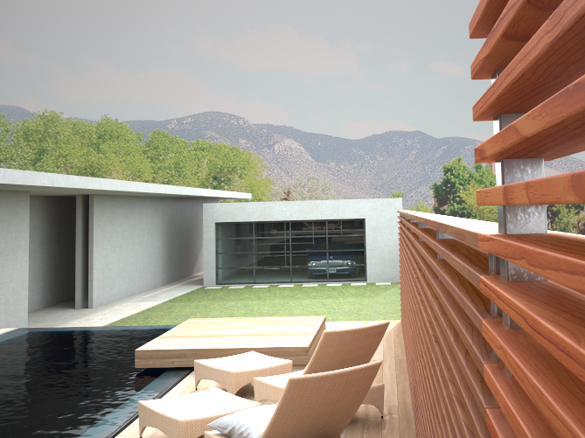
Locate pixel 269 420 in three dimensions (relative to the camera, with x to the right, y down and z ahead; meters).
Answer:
(-0.14, 1.31, 5.30)

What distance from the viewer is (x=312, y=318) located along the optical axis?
11.3 metres

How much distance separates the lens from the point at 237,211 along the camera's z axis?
87.6 ft

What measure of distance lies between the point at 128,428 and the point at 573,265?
6.55m

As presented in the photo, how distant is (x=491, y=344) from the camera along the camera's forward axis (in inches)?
55.5

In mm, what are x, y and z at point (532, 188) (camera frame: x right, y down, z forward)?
(299, -37, 948)

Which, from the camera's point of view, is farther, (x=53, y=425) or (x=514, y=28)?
(x=53, y=425)

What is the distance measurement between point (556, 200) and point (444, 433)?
2255mm

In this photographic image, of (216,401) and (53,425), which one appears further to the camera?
(53,425)

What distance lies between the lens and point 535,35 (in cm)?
87

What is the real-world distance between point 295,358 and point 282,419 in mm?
4216

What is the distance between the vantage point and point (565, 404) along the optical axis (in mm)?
885

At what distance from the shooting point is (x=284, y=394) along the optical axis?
4.72m

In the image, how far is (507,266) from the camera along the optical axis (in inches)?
56.1

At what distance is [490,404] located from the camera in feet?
5.18

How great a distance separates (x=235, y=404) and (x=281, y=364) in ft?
5.08

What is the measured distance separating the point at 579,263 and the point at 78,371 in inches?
366

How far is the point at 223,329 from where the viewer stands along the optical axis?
10.6 meters

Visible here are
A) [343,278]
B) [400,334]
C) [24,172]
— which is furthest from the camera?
[343,278]

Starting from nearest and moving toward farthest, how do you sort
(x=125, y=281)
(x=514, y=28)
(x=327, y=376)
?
(x=514, y=28)
(x=327, y=376)
(x=125, y=281)

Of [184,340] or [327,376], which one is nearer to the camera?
[327,376]

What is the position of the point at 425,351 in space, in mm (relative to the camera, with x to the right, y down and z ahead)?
(700, 693, 4126)

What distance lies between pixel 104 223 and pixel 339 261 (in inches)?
326
